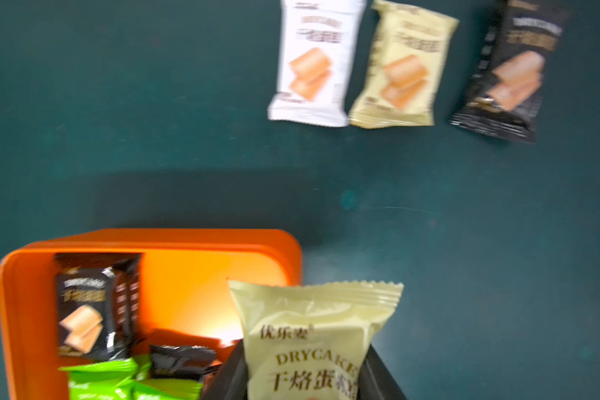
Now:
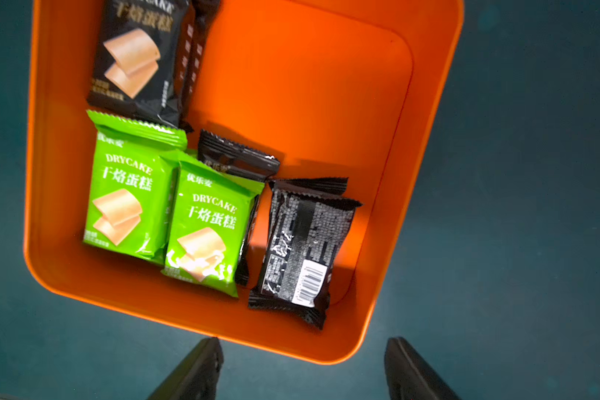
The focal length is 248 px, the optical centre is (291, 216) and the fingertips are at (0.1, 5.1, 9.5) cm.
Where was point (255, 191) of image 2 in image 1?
[193, 396]
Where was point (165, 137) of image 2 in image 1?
[119, 366]
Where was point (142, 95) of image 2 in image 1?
[94, 349]
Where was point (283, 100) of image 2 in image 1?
[208, 299]
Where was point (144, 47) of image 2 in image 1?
[89, 316]
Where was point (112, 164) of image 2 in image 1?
out of view
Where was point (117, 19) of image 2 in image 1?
[66, 303]
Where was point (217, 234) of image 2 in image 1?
out of view
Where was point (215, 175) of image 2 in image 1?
[160, 391]
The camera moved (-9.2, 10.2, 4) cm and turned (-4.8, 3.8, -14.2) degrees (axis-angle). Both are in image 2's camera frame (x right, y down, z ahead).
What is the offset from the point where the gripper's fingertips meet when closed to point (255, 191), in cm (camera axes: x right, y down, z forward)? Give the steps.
Match in image 1: (193, 396)
Lens distortion: small, but non-square pixels can throw off triangulation
Depth by eye: about 15.6 cm
Right of the camera = (x - centre x) * depth / focal length = (255 - 291) * 15.6 / 248 = -2.3 cm
Down from the camera = (y - centre y) * depth / focal length = (191 - 216) * 15.6 / 248 = -1.6 cm
Offset = (right, down, depth) - fingertips = (-2.3, -1.6, 15.6) - (0.1, 5.1, 9.5) = (-2.4, -6.7, 6.1) cm
Is that point where the fingertips would close? no
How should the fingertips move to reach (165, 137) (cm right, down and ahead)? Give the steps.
Match in image 1: (119, 366)
Lens distortion: small, but non-square pixels can throw off triangulation
Depth by eye: about 14.8 cm
Right of the camera: about -7.5 cm
Down from the camera: about -4.4 cm
Offset = (right, down, depth) - fingertips = (-7.5, -4.4, 14.8) - (0.1, 5.1, 9.5) = (-7.6, -9.5, 5.3) cm
Is that point where the fingertips would close? no
